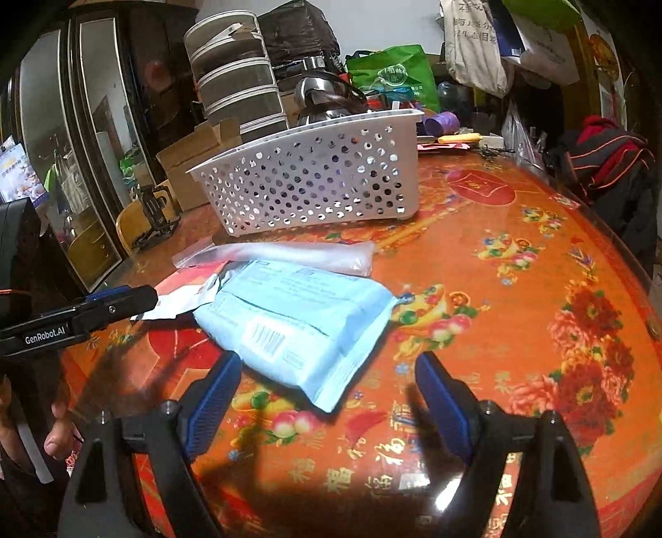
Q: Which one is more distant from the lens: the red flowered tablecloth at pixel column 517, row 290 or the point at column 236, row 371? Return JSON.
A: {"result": "red flowered tablecloth at pixel column 517, row 290"}
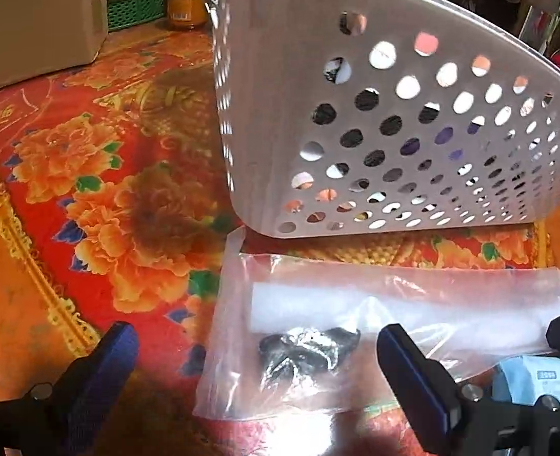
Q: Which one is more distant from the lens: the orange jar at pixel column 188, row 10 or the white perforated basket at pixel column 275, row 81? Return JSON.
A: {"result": "orange jar"}
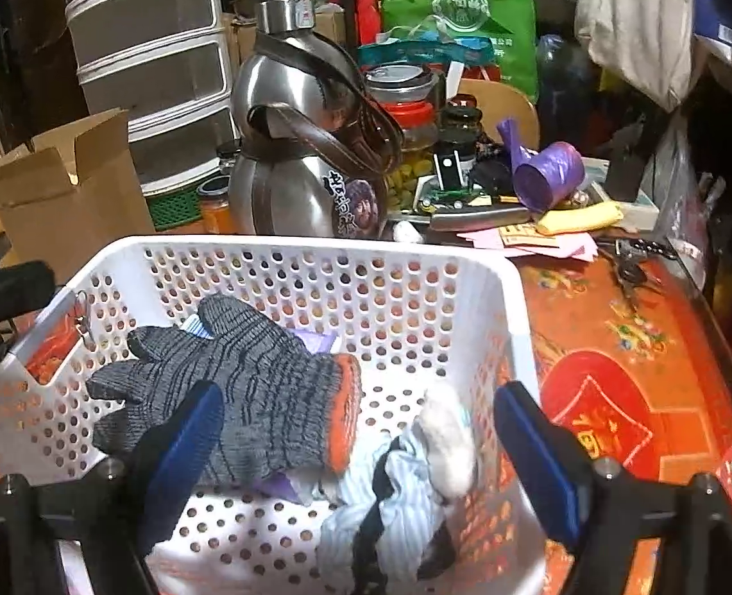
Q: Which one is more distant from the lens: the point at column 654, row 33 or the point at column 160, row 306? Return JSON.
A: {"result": "point at column 654, row 33"}
